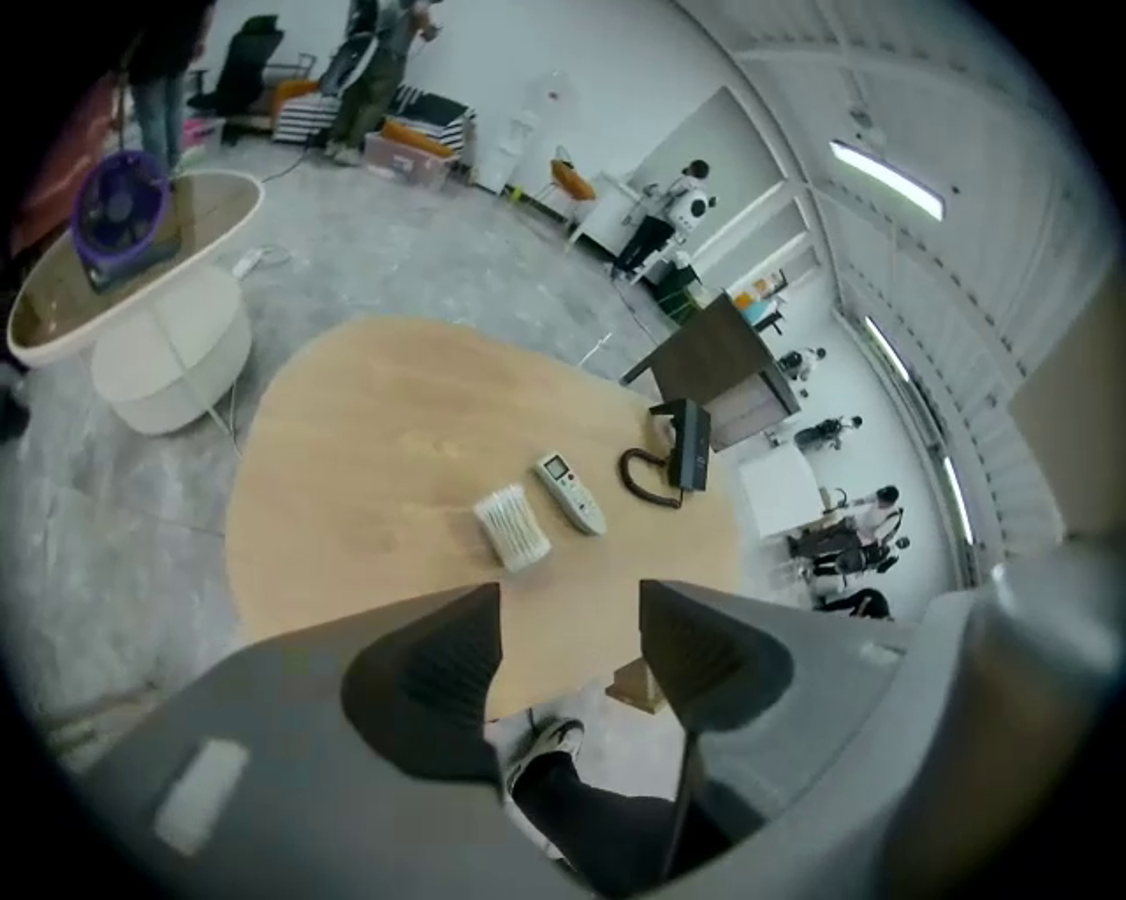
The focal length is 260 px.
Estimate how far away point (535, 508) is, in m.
0.315
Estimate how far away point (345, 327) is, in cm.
25.0
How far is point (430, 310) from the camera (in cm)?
91.4
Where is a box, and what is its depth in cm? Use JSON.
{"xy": [514, 526], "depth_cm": 24.2}
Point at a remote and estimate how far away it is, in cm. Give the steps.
Pixel: (570, 493)
Opposite edges: (542, 457), (601, 535)
Size in the image = sqrt((601 - 542)^2 + (535 - 457)^2) = 98 px
Physical size: about 12.7 cm
Distance = focal length * physical size / size in the image = 260 * 12.7 / 98 = 33.7 cm
